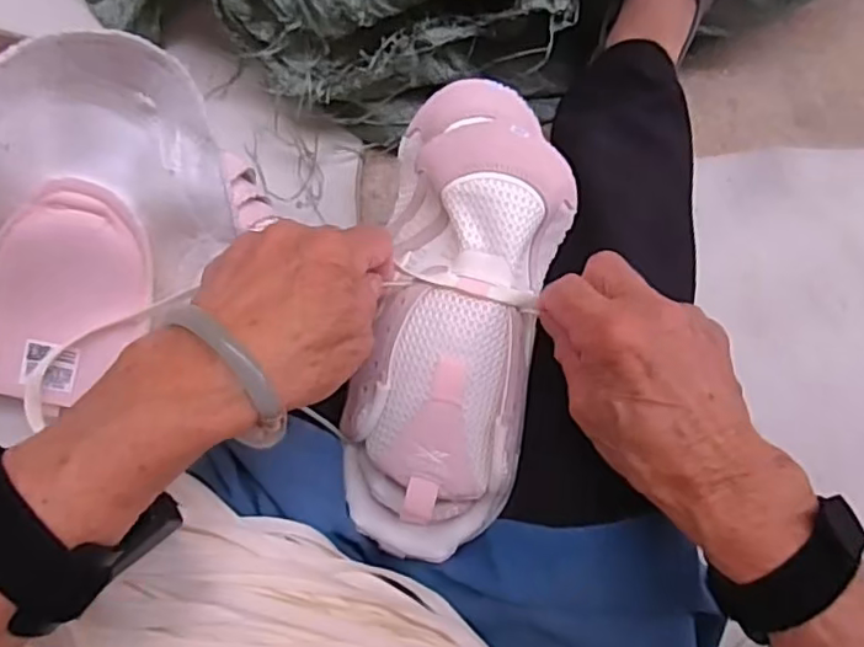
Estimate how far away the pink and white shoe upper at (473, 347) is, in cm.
38.3
